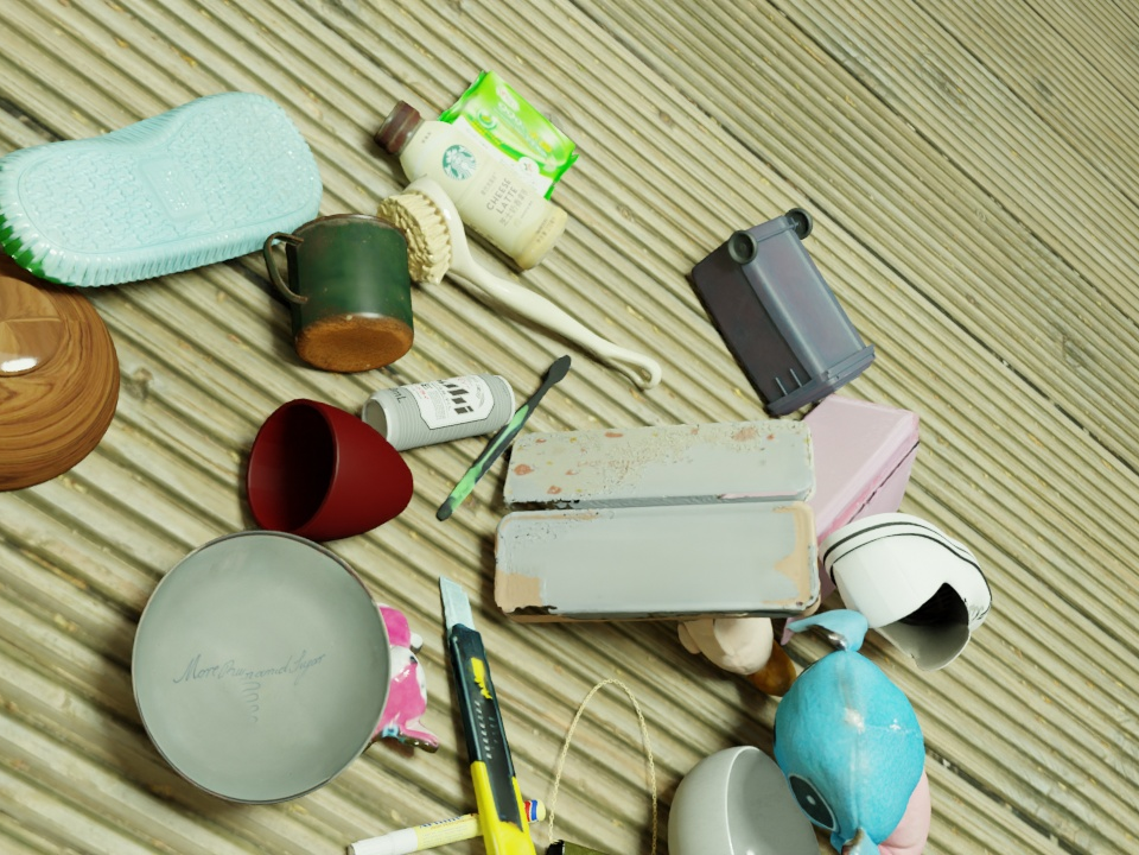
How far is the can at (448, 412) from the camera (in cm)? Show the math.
Edges: (361, 419), (512, 389)
Physical size across the view: about 10.9 cm
Size in pixels = sqrt((512 - 361)^2 + (419 - 389)^2) = 154 px
Focal length: about 1090 px
Depth = focal length * physical size / size in pixels = 1090 * 10.9 / 154 = 77.1 cm
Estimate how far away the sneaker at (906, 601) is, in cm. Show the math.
Edges: (830, 534), (965, 646)
Physical size across the view: about 13.8 cm
Size in pixels = sqrt((965 - 830)^2 + (646 - 534)^2) = 175 px
Depth = focal length * physical size / size in pixels = 1090 * 13.8 / 175 = 86.0 cm
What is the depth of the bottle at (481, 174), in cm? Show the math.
Edges: (388, 114), (554, 244)
Physical size across the view: about 16.7 cm
Size in pixels = sqrt((554 - 388)^2 + (244 - 114)^2) = 211 px
Depth = focal length * physical size / size in pixels = 1090 * 16.7 / 211 = 86.3 cm
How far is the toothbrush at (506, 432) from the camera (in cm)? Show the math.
Edges: (569, 355), (437, 519)
Physical size across the view: about 15.7 cm
Size in pixels = sqrt((569 - 437)^2 + (519 - 355)^2) = 211 px
Depth = focal length * physical size / size in pixels = 1090 * 15.7 / 211 = 81.1 cm
